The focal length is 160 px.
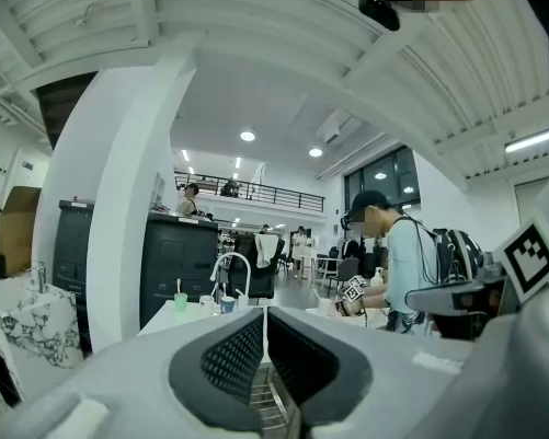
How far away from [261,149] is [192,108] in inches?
114.78

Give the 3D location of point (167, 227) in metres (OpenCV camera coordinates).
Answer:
(-0.709, 0.048, 0.975)

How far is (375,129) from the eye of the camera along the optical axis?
14.732ft

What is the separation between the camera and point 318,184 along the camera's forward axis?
7.351 meters

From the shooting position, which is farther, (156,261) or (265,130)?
(265,130)

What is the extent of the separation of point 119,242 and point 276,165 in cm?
671.8

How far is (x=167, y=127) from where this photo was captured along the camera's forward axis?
915 mm

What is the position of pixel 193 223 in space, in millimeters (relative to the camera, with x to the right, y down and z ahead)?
(-542, 27, 1037)

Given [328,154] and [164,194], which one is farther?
[328,154]

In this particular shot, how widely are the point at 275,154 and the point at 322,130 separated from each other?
83.59 inches

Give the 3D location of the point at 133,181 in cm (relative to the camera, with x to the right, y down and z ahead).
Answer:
(-70.6, -20.0, 66.5)

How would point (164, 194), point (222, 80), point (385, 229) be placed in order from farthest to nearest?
point (222, 80) → point (164, 194) → point (385, 229)

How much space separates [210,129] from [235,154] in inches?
53.64

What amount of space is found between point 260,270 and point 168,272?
0.836m

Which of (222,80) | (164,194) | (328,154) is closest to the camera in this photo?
(164,194)

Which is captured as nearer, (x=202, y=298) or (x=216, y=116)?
(x=202, y=298)

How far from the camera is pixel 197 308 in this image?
2.712 feet

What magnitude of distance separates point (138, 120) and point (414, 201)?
234.02 inches

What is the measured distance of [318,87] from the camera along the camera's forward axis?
52.07 inches

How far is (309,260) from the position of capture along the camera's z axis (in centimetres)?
486.9

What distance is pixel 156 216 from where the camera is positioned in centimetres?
91.4

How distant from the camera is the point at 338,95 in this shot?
1392mm

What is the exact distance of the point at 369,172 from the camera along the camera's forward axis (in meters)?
5.782
